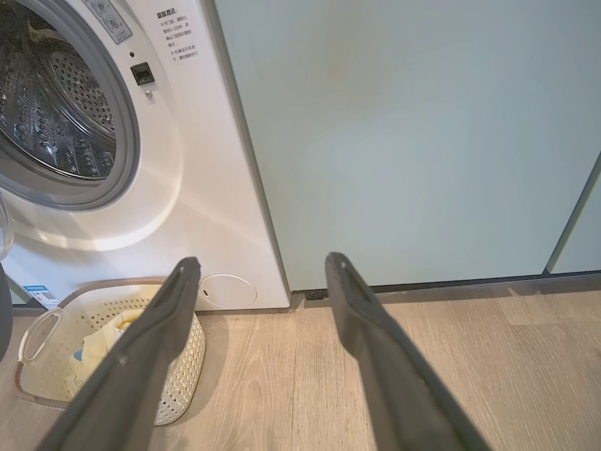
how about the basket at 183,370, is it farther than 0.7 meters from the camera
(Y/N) N
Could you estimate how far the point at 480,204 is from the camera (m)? Estimated at 0.429 meters.
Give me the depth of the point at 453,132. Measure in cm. About 36.3 centimeters from the camera.
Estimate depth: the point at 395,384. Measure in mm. That's 65 millimeters.
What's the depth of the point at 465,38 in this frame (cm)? 30.1 centimeters from the camera.
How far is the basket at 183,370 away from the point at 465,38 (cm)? Approximately 54.9 centimeters.
